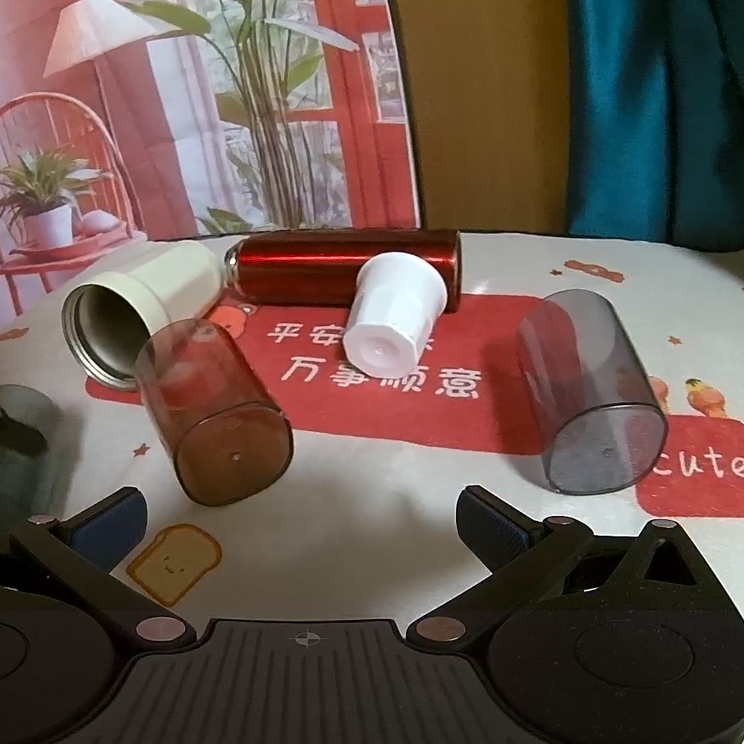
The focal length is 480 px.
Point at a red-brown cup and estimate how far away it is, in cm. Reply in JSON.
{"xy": [216, 411], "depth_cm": 20.9}
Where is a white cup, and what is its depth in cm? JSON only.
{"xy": [395, 325], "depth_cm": 27.5}
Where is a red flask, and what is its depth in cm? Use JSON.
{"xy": [344, 267], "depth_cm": 35.6}
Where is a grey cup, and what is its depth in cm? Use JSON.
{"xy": [589, 392], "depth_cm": 17.8}
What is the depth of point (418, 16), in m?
0.487
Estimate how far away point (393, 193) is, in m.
0.693
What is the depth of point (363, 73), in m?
0.587
